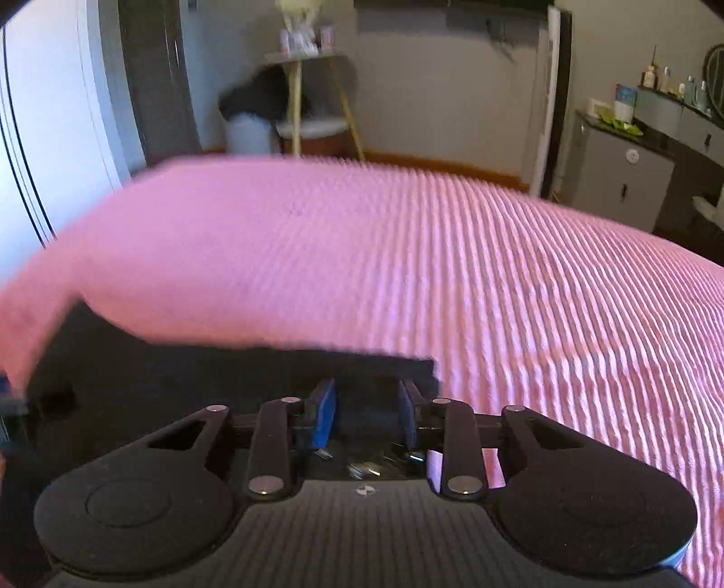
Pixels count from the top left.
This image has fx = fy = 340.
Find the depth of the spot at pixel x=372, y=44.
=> approximately 159 cm
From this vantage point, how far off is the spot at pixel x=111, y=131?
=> approximately 115 cm
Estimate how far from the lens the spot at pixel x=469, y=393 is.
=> approximately 22 cm
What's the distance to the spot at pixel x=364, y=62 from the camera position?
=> approximately 168 cm
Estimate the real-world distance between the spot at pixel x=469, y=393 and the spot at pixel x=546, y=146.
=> approximately 169 cm
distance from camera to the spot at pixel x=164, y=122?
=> approximately 245 cm
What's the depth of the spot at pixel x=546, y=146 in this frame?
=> approximately 139 cm
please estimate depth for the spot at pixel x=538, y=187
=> approximately 148 cm
